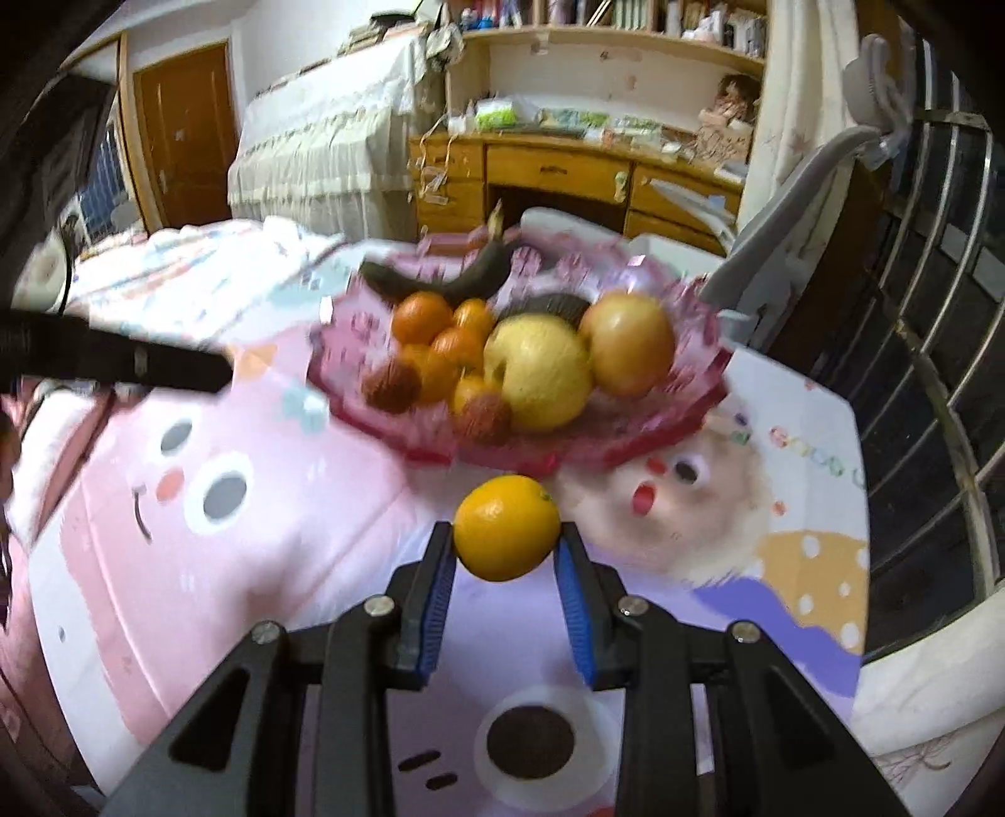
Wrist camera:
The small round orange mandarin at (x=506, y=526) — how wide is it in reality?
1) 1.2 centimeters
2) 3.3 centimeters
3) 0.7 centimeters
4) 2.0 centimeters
2
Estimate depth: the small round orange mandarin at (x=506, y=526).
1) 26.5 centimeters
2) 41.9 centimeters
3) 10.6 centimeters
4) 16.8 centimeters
3
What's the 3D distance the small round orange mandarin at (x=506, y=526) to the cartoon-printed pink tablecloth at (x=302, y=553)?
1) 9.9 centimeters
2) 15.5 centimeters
2
